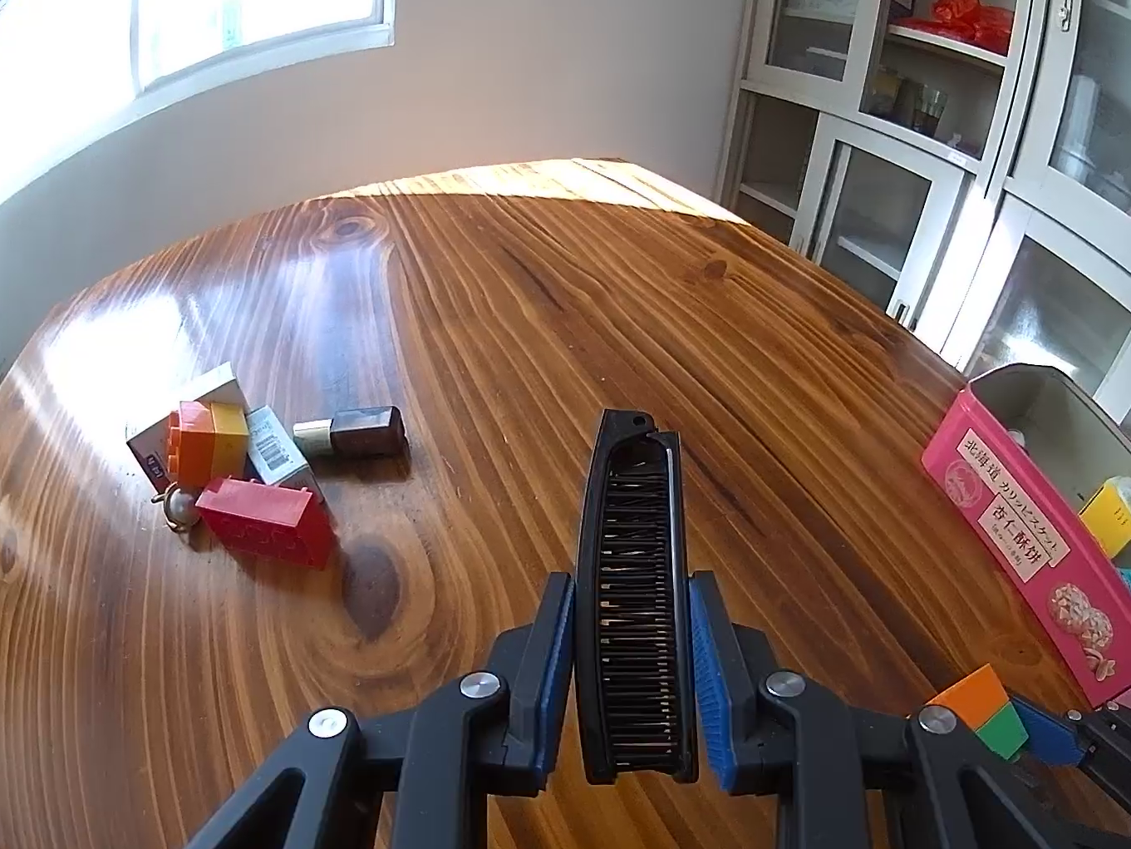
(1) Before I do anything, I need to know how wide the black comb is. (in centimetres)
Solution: 2.6 cm
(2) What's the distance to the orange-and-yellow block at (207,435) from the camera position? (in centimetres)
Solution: 18.2 cm
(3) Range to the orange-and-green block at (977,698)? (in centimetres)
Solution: 14.3 cm
